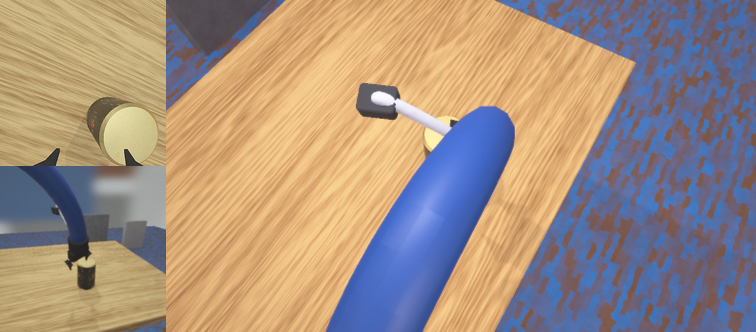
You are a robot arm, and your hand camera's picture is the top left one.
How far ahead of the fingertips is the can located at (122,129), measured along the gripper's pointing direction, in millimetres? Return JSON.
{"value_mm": 17}
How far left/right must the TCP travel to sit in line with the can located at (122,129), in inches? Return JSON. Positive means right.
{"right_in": 1.3}
